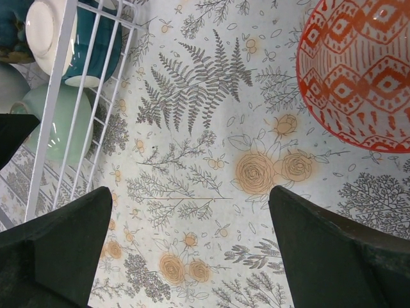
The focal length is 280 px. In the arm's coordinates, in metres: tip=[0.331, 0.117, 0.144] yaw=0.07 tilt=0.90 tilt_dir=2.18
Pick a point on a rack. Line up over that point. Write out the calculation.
Rack: at (54, 95)
Spot straight below the gripper: (271, 159)
Offset right in the image ≈ -0.165 m
Offset up in the image ≈ 0.061 m
Image right, in the arm's axes = (cos(yaw), sin(yaw)) = (cos(0.07), sin(0.07)) = (0.998, 0.070)
Image up, in the arm's axes = (-sin(yaw), cos(yaw)) = (-0.070, 0.998)
Move = offset right × image right + offset up × image up = -0.165 × (0.998, 0.070) + 0.061 × (-0.070, 0.998) = (-0.169, 0.049) m
Goal = tip + move = (0.331, 0.117) + (-0.169, 0.049) = (0.162, 0.166) m
Distance to move = √((-0.169)² + 0.049²) = 0.176 m
Lined up already (within 0.02 m)? 0.176 ≥ 0.02, so no
